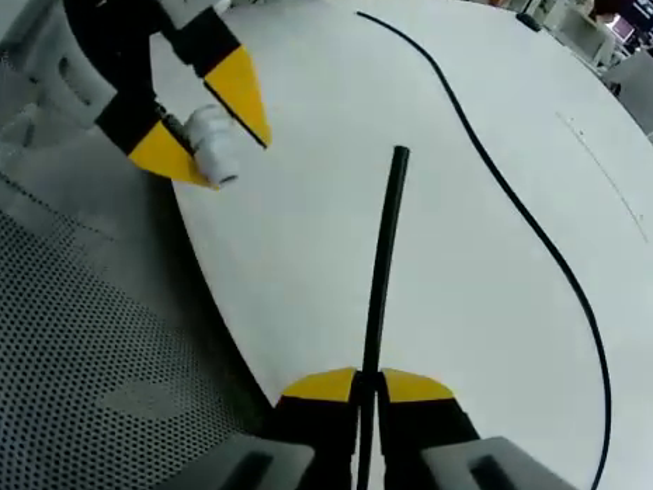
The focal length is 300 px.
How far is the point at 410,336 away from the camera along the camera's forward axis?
0.204 meters

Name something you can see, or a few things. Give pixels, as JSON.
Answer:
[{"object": "thin black cable", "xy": [386, 253]}]

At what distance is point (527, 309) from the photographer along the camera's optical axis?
0.220m

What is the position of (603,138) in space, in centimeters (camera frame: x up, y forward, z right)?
(22.6, 38.1, 55.8)

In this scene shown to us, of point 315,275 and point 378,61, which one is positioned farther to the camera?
point 378,61

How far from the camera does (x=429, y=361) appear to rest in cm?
19.7

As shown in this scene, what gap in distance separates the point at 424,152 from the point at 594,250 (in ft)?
0.833

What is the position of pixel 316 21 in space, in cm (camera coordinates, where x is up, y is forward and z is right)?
(35.9, 38.3, -3.2)

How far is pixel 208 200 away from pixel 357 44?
314mm

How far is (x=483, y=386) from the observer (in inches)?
7.48

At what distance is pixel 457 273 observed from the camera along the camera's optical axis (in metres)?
0.229

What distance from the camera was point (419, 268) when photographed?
227 mm

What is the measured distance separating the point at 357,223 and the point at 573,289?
0.243 m

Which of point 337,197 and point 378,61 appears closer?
point 337,197

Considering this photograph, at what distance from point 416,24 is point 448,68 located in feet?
0.520

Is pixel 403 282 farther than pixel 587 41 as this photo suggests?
No

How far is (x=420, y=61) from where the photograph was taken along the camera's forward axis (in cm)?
35.9

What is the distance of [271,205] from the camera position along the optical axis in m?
0.237
